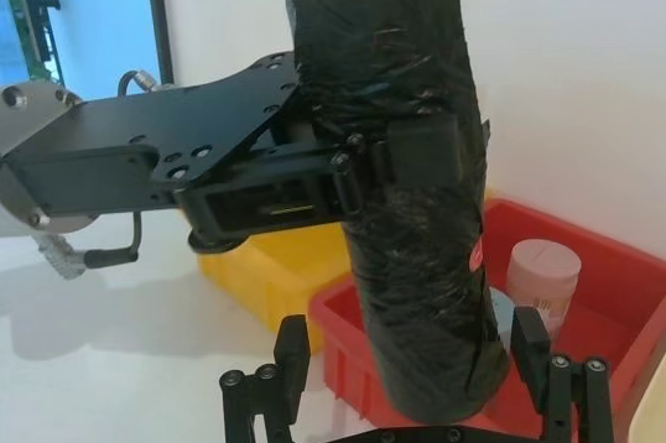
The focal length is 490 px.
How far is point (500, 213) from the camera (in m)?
0.451
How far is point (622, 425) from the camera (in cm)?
29.4
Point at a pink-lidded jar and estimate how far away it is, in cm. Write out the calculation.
Location: (544, 269)
Opposite edges: (508, 275), (571, 297)
Span in pixels = sqrt((571 - 508)^2 + (297 - 275)^2) = 67 px
Physical span ≈ 4.6 cm
Distance from the camera = focal length * physical span / span in pixels = 490 * 4.6 / 67 = 33.6 cm
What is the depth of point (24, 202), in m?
0.163
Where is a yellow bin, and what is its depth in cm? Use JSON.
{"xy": [274, 272], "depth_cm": 33.6}
